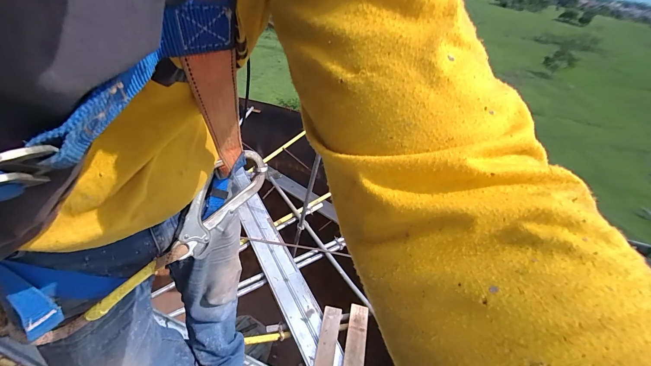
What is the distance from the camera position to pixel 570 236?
0.10 m

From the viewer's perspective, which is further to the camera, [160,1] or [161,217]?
[161,217]

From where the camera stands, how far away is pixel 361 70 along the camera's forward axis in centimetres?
11.8

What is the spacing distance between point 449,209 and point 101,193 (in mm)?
294

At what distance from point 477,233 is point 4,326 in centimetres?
69.0

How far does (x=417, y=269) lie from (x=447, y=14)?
0.339 feet

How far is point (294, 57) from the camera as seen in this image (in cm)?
15.1

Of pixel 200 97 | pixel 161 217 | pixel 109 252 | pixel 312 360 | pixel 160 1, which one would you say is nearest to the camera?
pixel 160 1

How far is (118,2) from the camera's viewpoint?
0.12m

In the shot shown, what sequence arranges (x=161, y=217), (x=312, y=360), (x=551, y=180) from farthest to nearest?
(x=312, y=360), (x=161, y=217), (x=551, y=180)

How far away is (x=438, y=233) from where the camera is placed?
107 mm

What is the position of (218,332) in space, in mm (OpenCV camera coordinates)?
(-306, 431, 807)

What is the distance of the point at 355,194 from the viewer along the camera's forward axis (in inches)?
5.03

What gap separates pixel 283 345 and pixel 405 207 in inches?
113.48

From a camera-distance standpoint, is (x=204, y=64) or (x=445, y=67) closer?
(x=445, y=67)

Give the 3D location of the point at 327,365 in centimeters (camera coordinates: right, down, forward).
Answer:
(1.3, 156.4, 240.6)

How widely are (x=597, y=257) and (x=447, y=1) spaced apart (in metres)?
0.11

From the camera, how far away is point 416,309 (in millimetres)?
106

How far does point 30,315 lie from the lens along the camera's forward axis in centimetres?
35.3

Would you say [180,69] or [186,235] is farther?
[186,235]

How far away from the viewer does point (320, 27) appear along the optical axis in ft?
0.42

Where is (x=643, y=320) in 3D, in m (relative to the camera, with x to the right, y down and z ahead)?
(0.090, 0.039, 0.079)

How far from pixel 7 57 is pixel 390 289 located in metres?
0.16
